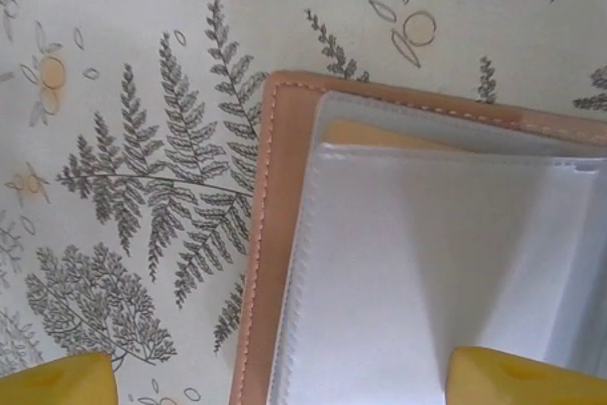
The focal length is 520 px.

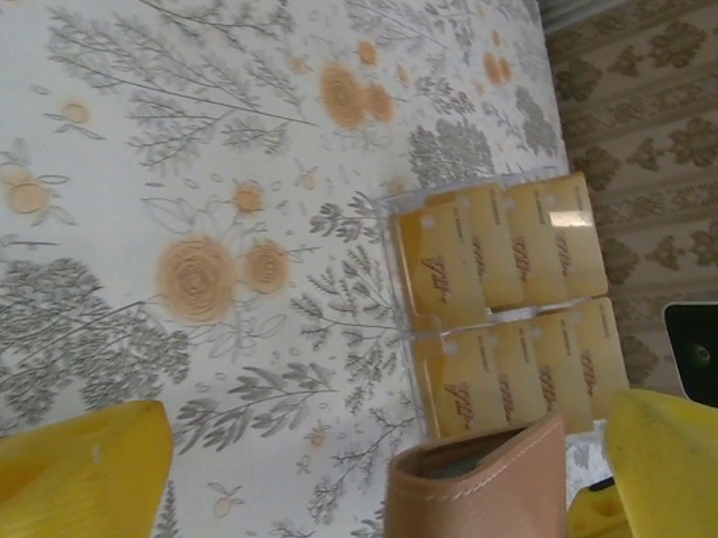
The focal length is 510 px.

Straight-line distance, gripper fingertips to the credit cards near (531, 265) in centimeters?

28.6cm

